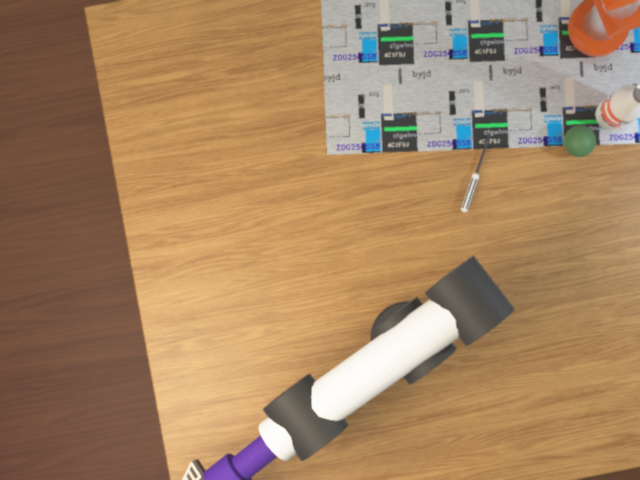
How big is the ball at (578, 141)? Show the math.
True span: about 5.4 cm
Edges: (564, 141), (595, 141)
Span in the image = 595 - 564 = 31 px
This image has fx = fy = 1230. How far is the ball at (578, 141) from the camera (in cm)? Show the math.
Distance = focal length * true span / span in the image = 1230 * 5.4 / 31 = 214.3 cm
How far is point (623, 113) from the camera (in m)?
2.083
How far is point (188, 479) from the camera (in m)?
2.075
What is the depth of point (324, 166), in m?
2.233
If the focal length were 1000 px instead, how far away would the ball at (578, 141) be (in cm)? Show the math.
Distance = focal length * true span / span in the image = 1000 * 5.4 / 31 = 174.2 cm
